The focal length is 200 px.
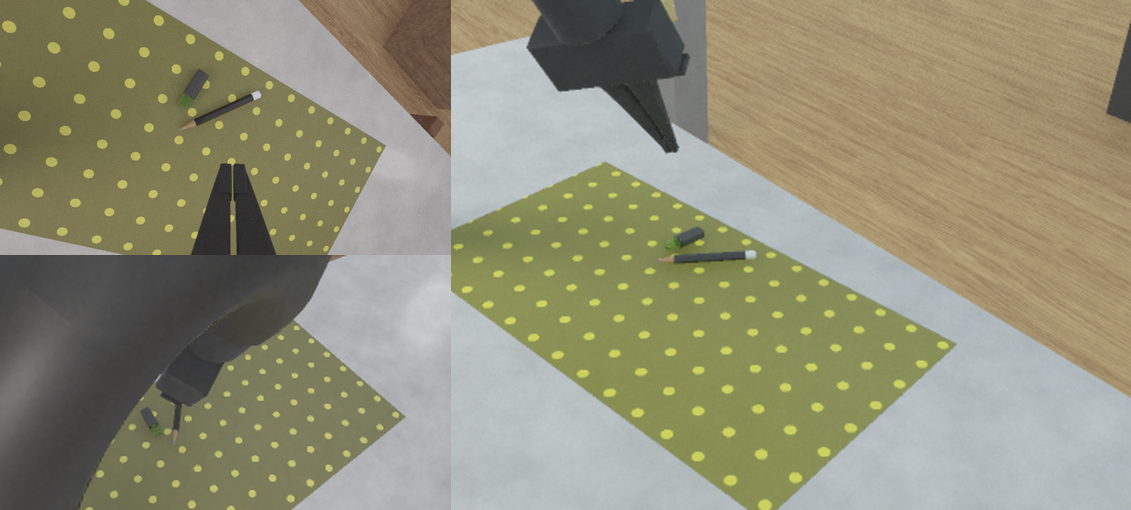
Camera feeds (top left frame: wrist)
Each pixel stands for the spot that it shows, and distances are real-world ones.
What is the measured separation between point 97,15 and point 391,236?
56.7 centimetres

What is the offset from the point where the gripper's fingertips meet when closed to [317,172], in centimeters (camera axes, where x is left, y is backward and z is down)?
(-13.5, -19.3, 4.6)

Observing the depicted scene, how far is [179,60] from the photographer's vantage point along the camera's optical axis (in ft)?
0.759

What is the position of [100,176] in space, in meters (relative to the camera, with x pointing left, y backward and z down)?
(0.143, -0.232, 0.056)

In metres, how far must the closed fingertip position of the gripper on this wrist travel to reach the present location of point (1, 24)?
0.252

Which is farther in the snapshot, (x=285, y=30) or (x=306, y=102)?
(x=306, y=102)

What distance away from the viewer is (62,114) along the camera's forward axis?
212 millimetres

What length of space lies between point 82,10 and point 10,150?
0.159 metres

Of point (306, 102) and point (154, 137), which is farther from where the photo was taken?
point (306, 102)

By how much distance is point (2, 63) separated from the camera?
192 mm

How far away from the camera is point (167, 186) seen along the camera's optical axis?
253mm

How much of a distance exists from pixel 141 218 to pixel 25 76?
0.636 ft

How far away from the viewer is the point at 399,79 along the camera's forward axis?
4.644 feet

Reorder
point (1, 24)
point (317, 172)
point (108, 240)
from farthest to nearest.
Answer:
point (317, 172), point (108, 240), point (1, 24)

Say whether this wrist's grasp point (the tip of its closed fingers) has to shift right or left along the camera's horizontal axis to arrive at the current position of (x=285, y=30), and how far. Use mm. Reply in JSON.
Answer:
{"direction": "right", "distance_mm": 72}

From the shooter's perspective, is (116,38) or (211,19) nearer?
(116,38)

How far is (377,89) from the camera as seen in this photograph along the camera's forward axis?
12.19 inches

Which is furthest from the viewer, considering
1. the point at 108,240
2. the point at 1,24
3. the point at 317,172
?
the point at 317,172

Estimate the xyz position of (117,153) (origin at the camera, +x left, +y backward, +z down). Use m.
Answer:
(0.124, -0.232, 0.029)

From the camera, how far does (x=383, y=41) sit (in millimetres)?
1327

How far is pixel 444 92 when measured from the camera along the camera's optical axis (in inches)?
53.79

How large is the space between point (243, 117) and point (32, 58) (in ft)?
0.745

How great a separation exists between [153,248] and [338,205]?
0.940 feet

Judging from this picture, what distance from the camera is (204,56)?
0.237m

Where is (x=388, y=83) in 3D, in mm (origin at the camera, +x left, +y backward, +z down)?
(-1126, -1399, -302)

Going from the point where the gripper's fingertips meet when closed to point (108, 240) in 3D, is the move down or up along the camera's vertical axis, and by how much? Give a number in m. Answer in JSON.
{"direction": "down", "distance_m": 0.115}

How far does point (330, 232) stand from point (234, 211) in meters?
0.178
